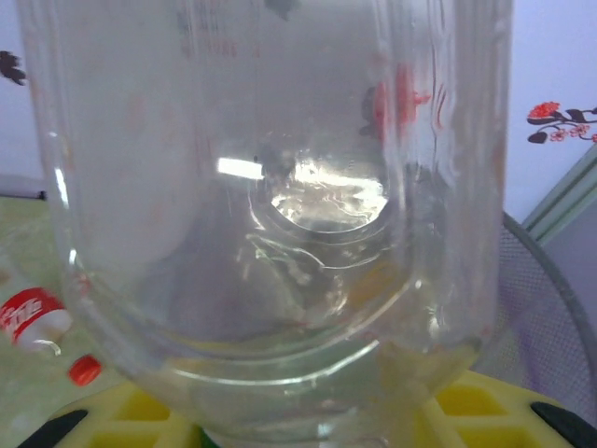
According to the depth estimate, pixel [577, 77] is 40 centimetres from the camera.
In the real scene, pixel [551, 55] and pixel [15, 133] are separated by 67 centimetres, point to point.
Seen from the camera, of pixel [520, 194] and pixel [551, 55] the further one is pixel [520, 194].
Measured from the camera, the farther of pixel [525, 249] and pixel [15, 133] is pixel [15, 133].
